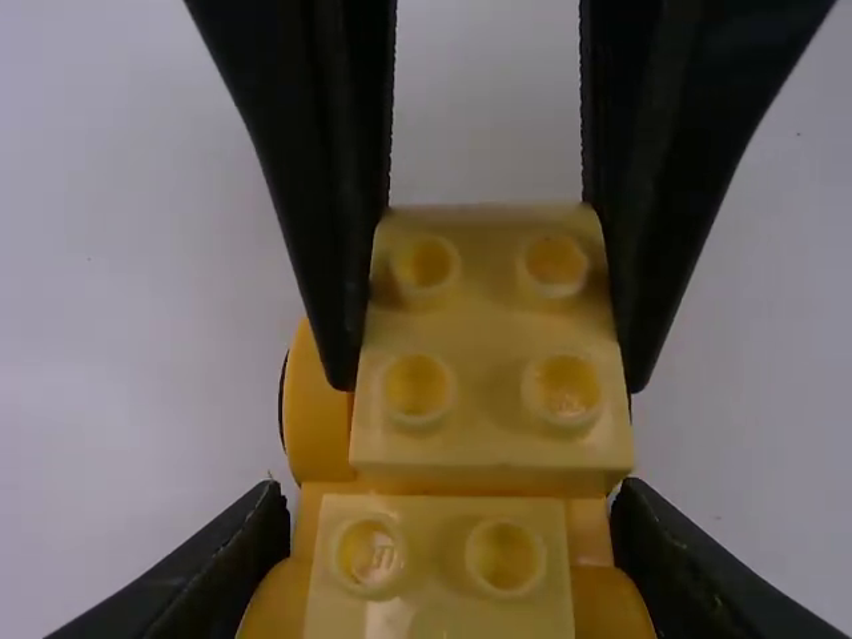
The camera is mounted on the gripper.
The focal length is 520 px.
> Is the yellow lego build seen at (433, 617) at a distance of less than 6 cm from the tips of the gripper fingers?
Yes
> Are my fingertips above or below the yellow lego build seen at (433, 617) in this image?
Above
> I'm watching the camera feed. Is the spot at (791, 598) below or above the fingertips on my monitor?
Below
